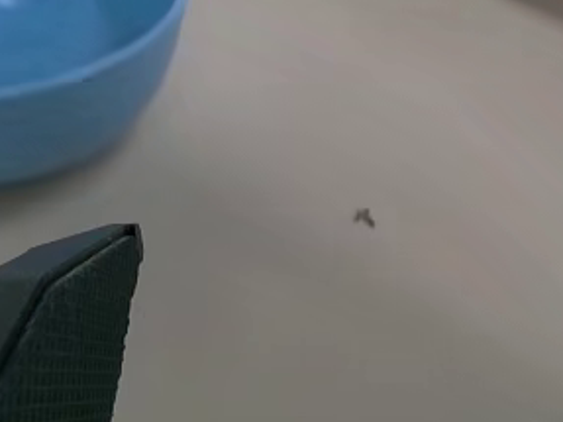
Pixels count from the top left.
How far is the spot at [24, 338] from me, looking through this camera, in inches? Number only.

2.8

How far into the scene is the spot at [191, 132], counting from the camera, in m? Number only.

0.277

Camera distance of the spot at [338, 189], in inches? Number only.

10.2

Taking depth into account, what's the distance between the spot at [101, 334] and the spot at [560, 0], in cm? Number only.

34.4

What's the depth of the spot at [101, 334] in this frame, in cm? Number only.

8.9

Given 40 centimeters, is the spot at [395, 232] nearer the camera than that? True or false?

True

